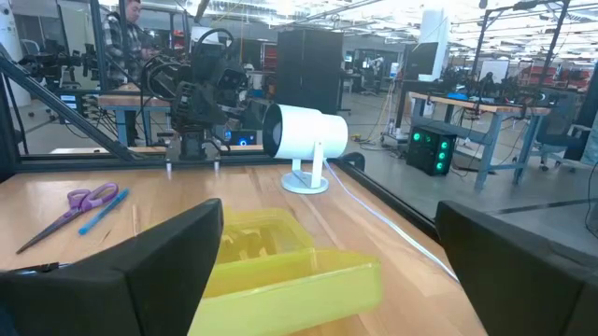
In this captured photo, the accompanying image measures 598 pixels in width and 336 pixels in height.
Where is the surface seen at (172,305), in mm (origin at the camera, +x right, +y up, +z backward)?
(-33, -36, -78)

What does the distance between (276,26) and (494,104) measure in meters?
2.789

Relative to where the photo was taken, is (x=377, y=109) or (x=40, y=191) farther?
(x=377, y=109)

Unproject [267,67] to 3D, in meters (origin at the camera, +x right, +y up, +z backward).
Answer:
(-0.428, 1.386, -4.143)

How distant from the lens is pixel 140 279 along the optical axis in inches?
2.52

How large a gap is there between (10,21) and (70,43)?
87.5cm

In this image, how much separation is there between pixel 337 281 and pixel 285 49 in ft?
13.912

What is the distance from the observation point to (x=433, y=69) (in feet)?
10.644

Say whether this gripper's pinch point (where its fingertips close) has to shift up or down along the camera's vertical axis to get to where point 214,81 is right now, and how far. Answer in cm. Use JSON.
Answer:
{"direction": "up", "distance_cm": 18.2}

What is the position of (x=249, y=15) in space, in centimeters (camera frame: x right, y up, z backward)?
(-63.8, 196.2, -383.8)

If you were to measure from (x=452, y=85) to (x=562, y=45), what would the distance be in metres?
1.304

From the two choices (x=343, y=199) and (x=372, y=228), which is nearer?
(x=372, y=228)

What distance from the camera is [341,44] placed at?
13.720ft

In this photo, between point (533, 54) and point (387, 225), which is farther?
point (533, 54)

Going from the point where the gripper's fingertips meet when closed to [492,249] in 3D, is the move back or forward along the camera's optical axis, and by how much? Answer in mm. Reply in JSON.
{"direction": "back", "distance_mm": 31}

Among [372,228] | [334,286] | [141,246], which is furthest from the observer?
[372,228]

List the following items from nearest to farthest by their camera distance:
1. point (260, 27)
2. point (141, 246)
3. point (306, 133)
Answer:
point (141, 246) < point (306, 133) < point (260, 27)

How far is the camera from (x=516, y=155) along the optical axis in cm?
336.6

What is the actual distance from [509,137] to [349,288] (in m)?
3.949

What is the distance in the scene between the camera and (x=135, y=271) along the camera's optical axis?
62mm

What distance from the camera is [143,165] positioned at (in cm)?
68.2

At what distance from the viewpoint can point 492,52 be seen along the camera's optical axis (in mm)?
3273

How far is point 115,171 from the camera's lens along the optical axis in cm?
63.6

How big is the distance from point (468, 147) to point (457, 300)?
142.08 inches

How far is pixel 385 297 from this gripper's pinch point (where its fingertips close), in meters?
0.280

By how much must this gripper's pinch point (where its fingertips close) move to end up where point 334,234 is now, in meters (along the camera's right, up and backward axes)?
(0.046, -0.085, -0.356)

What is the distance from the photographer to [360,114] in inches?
164.48
